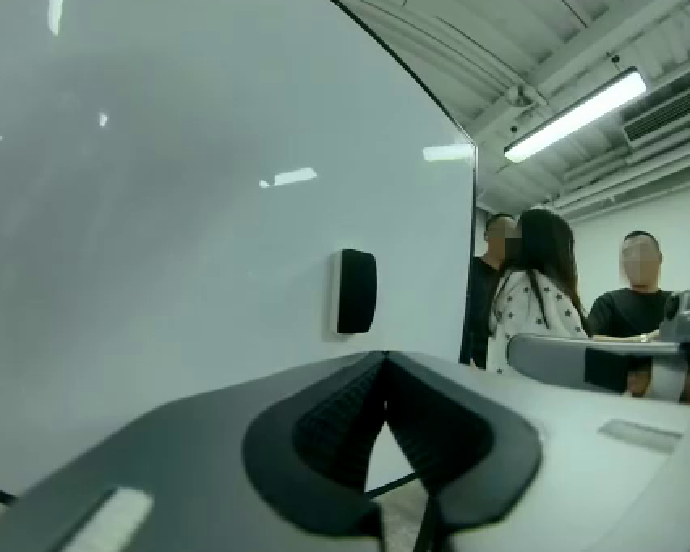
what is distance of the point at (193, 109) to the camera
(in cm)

20.8 centimeters

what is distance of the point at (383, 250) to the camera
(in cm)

37.0 centimeters

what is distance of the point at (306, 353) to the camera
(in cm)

30.2 centimeters

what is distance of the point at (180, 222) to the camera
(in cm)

21.7 centimeters

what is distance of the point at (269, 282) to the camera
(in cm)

27.4 centimeters

